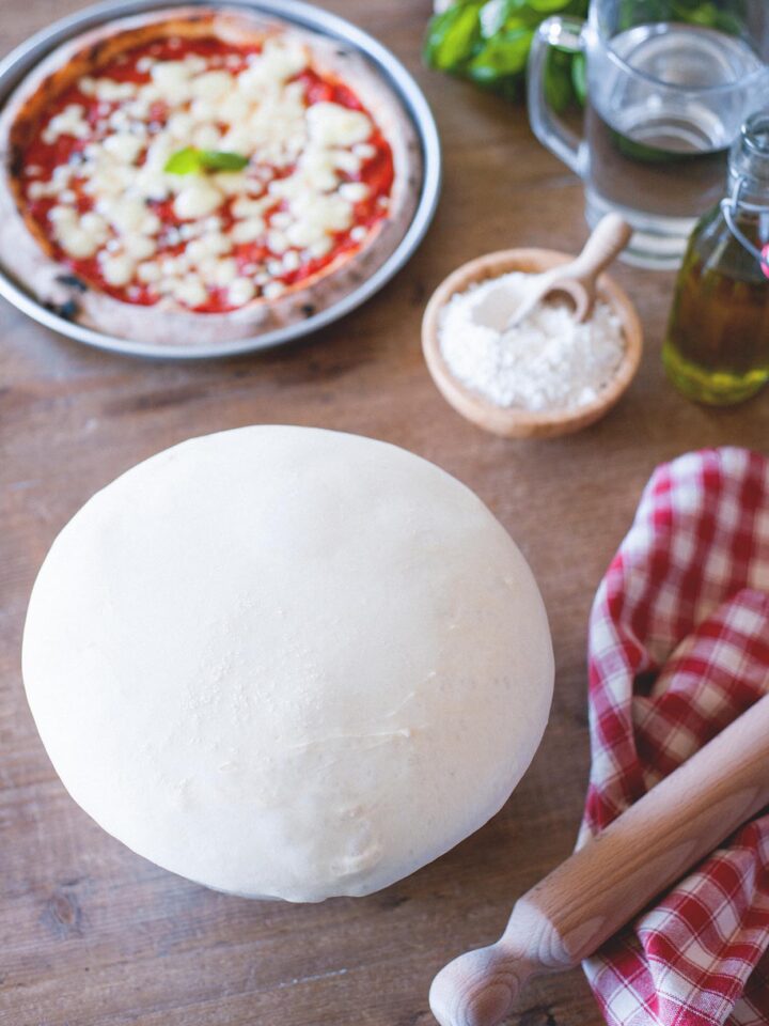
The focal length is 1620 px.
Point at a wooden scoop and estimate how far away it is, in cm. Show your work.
Location: (578, 270)
Endpoints: (508, 327), (628, 224)
Span in pixels = sqrt((628 - 508)**2 + (327 - 224)**2) = 158 px
Real span ~ 9.2 cm
Depth = focal length * real span / span in pixels = 1620 * 9.2 / 158 = 94.3 cm
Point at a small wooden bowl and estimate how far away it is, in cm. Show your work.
Location: (518, 416)
Endpoints: (424, 313), (627, 386)
Span in pixels = sqrt((627 - 424)**2 + (386 - 313)**2) = 216 px
Real span ~ 12.6 cm
Depth = focal length * real span / span in pixels = 1620 * 12.6 / 216 = 94.5 cm
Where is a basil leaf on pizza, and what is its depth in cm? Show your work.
Location: (204, 160)
Endpoints: (166, 164), (248, 159)
Span in pixels = sqrt((248 - 166)**2 + (164 - 159)**2) = 82 px
Real span ~ 5.3 cm
Depth = focal length * real span / span in pixels = 1620 * 5.3 / 82 = 104.7 cm
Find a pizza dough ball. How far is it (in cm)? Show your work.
Location: (288, 662)
Endpoints: (24, 640), (549, 687)
Span in pixels = sqrt((549 - 24)**2 + (687 - 640)**2) = 527 px
Real span ~ 25.0 cm
Depth = focal length * real span / span in pixels = 1620 * 25.0 / 527 = 76.9 cm
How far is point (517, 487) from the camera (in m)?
0.970
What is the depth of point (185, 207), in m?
1.045
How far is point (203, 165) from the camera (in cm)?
105.7
